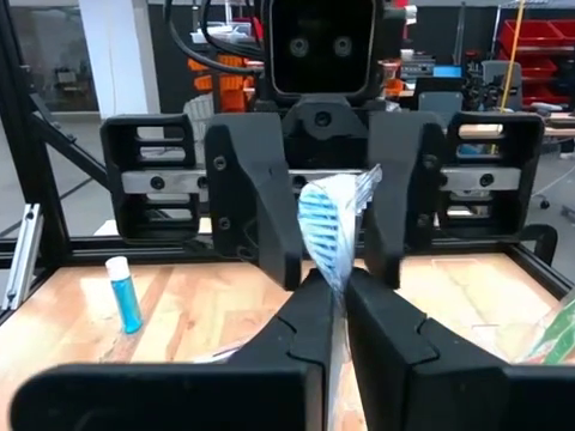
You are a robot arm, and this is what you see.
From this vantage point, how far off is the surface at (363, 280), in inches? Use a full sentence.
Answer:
Looking through the camera, the surface at (363, 280) is about 3.7 inches away.
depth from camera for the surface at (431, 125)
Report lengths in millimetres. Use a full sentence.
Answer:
In camera coordinates, the surface at (431, 125) has a depth of 150 millimetres.
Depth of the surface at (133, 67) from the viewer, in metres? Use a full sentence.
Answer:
The camera is separated from the surface at (133, 67) by 4.546 metres.
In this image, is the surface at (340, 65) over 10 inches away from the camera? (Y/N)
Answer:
N
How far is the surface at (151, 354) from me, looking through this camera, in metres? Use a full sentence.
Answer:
Relative to the camera, the surface at (151, 354) sits at a depth of 0.429 metres.
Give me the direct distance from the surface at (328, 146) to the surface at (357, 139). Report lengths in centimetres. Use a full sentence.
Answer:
From the surface at (328, 146) to the surface at (357, 139) it is 1.3 centimetres.
